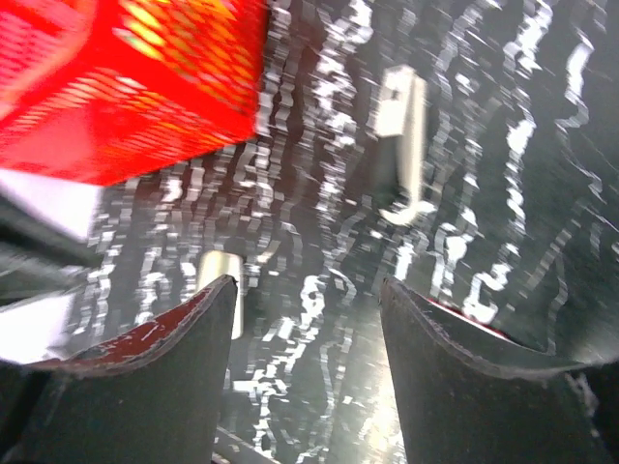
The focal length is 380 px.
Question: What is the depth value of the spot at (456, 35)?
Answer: 38.2 cm

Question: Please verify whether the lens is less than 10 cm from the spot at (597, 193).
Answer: no

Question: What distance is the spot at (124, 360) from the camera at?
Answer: 6.8 cm

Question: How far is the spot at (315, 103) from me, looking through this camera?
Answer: 46.9 cm

